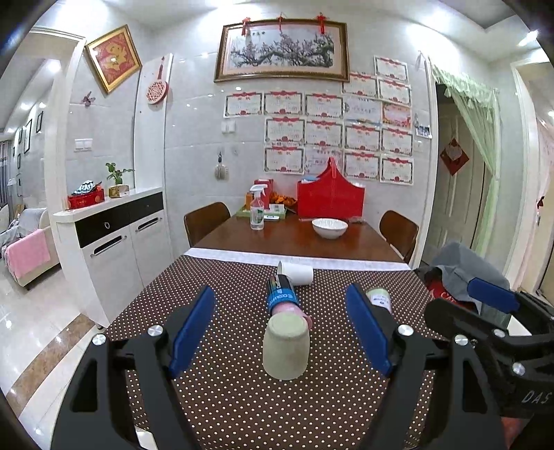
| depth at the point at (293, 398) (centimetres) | 26 |
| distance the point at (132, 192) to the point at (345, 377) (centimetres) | 169 |
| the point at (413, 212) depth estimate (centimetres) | 142 |
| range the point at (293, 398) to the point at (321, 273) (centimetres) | 42 |
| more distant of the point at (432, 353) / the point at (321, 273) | point at (321, 273) |
